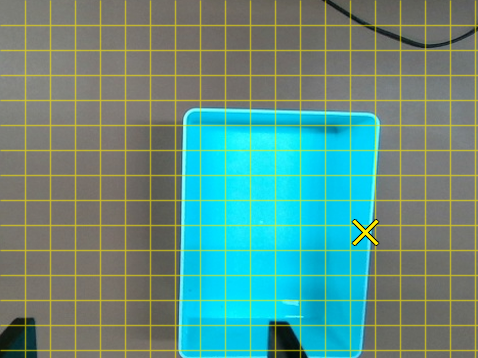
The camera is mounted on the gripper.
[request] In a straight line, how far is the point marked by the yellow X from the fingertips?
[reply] roughly 40.7 cm
